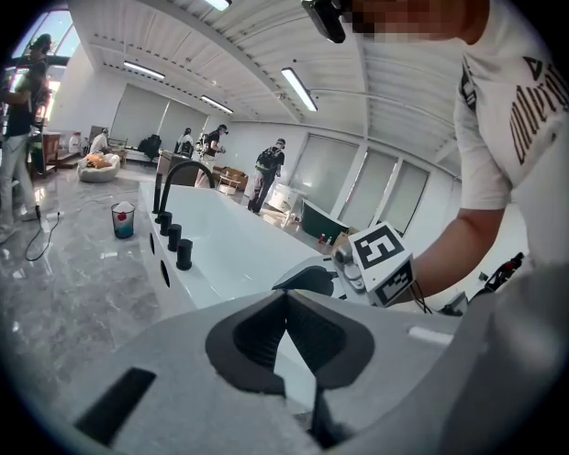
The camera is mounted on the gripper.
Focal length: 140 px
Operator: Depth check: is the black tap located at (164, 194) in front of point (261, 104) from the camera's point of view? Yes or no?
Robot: Yes
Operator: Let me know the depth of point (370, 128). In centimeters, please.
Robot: Maybe 257.3 centimeters.
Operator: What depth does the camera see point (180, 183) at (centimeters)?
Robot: That's 175.1 centimeters.
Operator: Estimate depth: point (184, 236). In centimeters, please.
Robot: It's 111.6 centimeters away.
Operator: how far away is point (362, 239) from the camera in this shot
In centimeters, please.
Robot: 17.0 centimeters or so.
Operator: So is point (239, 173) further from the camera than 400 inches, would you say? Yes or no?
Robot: No
